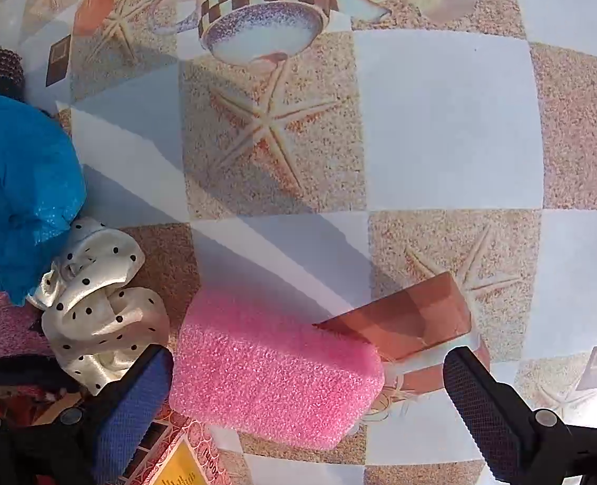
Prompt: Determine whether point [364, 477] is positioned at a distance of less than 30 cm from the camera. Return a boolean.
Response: True

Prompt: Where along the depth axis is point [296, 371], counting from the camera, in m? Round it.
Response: The depth is 0.10 m.

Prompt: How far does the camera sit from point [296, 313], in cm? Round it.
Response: Around 12 cm.

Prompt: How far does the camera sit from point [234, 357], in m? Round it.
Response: 0.10 m.

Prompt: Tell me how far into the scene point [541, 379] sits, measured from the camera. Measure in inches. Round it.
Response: Depth: 4 in.

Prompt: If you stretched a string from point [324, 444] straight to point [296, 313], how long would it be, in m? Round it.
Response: My estimate is 0.05 m.

